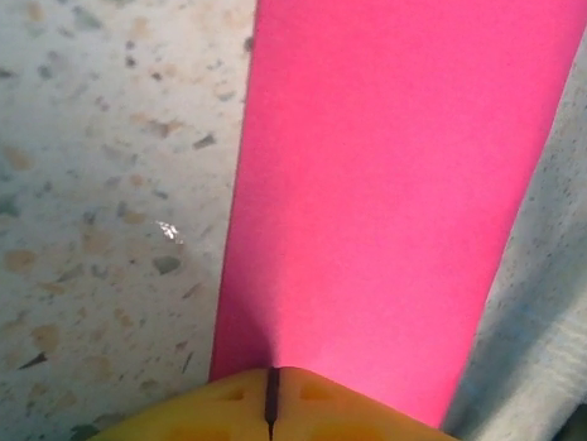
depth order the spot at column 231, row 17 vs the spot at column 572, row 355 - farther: spot at column 572, row 355
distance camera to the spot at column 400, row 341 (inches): 5
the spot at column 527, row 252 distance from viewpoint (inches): 7
